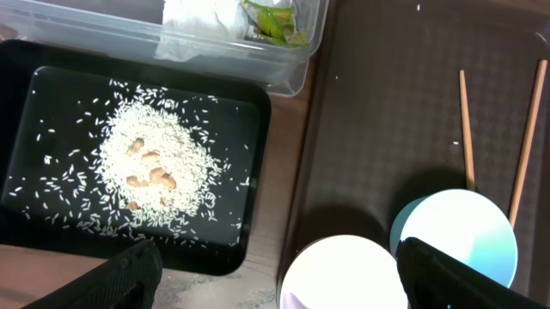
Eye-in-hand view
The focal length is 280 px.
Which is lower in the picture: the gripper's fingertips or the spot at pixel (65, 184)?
The gripper's fingertips.

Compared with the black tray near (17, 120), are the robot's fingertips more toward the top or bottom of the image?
Bottom.

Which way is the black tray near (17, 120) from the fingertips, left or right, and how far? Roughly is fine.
27 centimetres to the left.

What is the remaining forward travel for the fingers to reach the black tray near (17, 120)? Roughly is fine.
21 centimetres.

